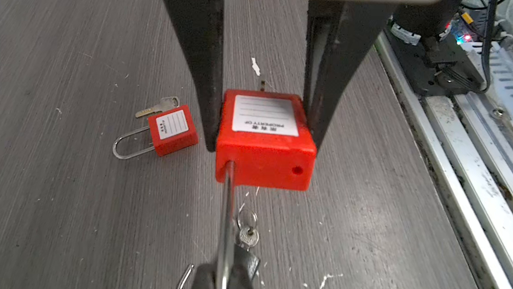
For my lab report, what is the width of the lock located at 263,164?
0.037 meters
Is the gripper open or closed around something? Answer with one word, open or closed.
Closed
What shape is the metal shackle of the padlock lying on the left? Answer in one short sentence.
It is shaped like a long, narrow U.
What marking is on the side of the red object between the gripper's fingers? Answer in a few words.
A white label with dark print
